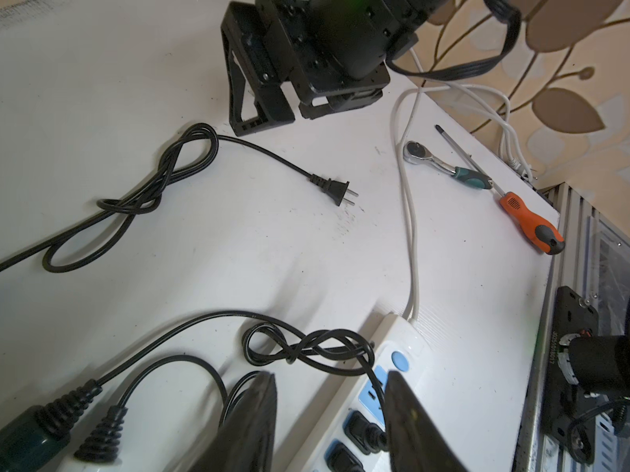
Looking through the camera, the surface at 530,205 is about 41.3 cm away.
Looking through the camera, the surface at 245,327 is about 24.7 cm away.
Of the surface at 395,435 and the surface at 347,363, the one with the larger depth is the surface at 347,363.
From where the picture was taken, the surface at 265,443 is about 8.3 cm away.
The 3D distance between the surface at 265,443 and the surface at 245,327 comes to 17.2 cm.
